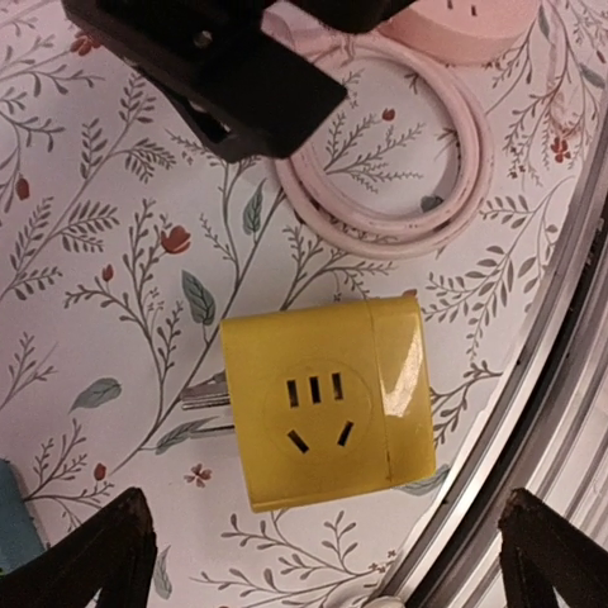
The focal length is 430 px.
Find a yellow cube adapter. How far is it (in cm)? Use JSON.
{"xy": [331, 392], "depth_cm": 11.9}
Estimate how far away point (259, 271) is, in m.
0.17
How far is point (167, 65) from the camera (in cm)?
6.7
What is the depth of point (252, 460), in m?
0.11
